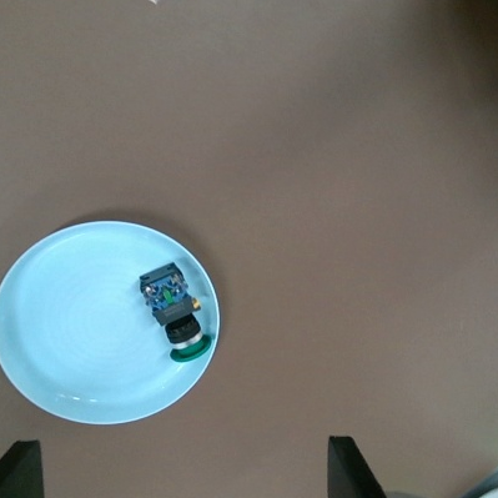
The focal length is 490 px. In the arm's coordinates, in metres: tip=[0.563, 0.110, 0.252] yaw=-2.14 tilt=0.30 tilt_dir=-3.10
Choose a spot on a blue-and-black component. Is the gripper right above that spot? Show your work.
Blue-and-black component: at (162, 286)
Spot straight below the gripper: (151, 242)
Offset right in the image ≈ 0.006 m
Offset up in the image ≈ -0.031 m
Image right, in the arm's axes = (cos(yaw), sin(yaw)) = (cos(-2.14), sin(-2.14)) = (-0.539, -0.842)
Image up, in the arm's axes = (-sin(yaw), cos(yaw)) = (0.842, -0.539)
Move = offset right × image right + offset up × image up = 0.006 × (-0.539, -0.842) + (-0.031) × (0.842, -0.539) = (-0.029, 0.012) m
Target = tip + move = (0.563, 0.110) + (-0.029, 0.012) = (0.534, 0.122) m
Distance to move = √((-0.029)² + 0.012²) = 0.031 m
Lined up (within 0.02 m)? 0.031 ≥ 0.02, so no
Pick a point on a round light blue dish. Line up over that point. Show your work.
Round light blue dish: at (80, 342)
Spot straight below the gripper: (151, 242)
Offset right in the image ≈ -0.067 m
Offset up in the image ≈ -0.086 m
Image right, in the arm's axes = (cos(yaw), sin(yaw)) = (cos(-2.14), sin(-2.14)) = (-0.539, -0.842)
Image up, in the arm's axes = (-sin(yaw), cos(yaw)) = (0.842, -0.539)
Move = offset right × image right + offset up × image up = -0.067 × (-0.539, -0.842) + (-0.086) × (0.842, -0.539) = (-0.036, 0.103) m
Target = tip + move = (0.563, 0.110) + (-0.036, 0.103) = (0.527, 0.213) m
Distance to move = √((-0.036)² + 0.103²) = 0.109 m
Lined up before the move (within 0.02 m)? 0.109 ≥ 0.02, so no
